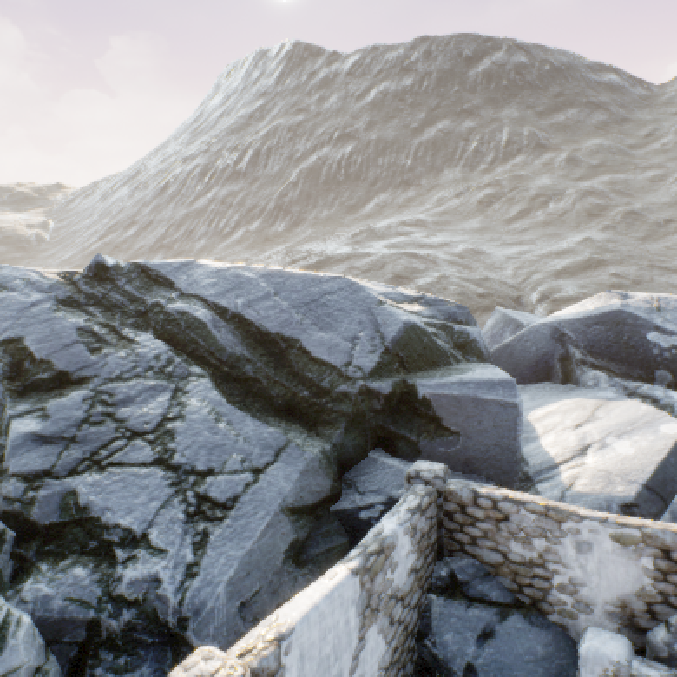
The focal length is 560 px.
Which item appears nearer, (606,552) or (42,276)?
(606,552)

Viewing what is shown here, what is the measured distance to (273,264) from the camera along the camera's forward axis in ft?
170

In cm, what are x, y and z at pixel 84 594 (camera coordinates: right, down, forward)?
(-418, 415, 934)

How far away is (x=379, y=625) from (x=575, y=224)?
5042 cm

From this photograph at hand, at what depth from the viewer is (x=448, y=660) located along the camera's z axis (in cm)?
995

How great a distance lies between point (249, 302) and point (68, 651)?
839 centimetres

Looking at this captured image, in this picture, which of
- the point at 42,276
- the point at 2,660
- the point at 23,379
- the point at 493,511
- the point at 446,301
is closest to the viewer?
the point at 2,660

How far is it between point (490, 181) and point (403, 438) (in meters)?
60.3

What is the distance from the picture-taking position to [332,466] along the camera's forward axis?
12.1 meters

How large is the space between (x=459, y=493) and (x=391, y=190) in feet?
229

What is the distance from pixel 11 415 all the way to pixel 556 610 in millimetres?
11324

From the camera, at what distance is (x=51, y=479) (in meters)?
10.6

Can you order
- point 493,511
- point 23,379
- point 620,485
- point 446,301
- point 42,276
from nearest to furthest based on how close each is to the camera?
point 493,511 < point 620,485 < point 23,379 < point 42,276 < point 446,301

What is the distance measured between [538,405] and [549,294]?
71.9ft

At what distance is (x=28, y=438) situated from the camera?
1128 centimetres

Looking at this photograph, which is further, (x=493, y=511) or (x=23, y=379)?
(x=23, y=379)

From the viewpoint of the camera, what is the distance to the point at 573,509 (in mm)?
9914

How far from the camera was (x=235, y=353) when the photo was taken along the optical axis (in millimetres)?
13877

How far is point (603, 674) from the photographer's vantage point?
30.0 ft

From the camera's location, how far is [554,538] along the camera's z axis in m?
10.0

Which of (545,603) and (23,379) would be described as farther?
(23,379)

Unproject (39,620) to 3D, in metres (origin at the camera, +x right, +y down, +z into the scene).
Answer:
(-4.90, 4.56, 9.32)

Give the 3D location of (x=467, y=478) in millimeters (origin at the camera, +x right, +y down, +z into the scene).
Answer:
(2880, 3078, 12852)
